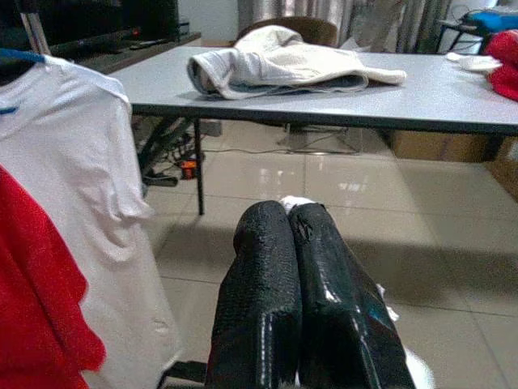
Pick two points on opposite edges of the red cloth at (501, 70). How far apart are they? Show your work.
Real span ≈ 13.6 cm
Edge pixels: (501, 32), (501, 94)
Apparent span = 94 - 32 = 62 px
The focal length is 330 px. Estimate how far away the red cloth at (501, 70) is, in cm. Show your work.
Distance from the camera = focal length * real span / apparent span = 330 * 13.6 / 62 = 72.4 cm
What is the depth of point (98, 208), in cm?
47.6
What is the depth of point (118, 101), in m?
0.451
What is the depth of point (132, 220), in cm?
50.4
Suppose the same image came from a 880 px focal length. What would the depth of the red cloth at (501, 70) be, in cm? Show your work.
Distance from the camera = focal length * real span / apparent span = 880 * 13.6 / 62 = 193.0 cm
